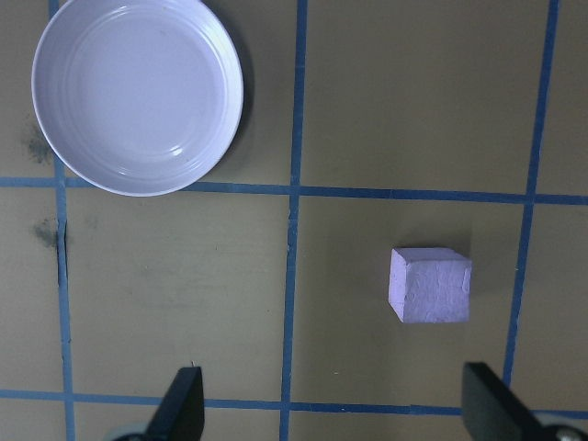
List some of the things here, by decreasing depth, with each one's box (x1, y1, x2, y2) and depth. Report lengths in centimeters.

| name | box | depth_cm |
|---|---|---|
| white bowl | [31, 0, 243, 196] | 41.8 |
| purple cube | [389, 248, 472, 323] | 38.8 |

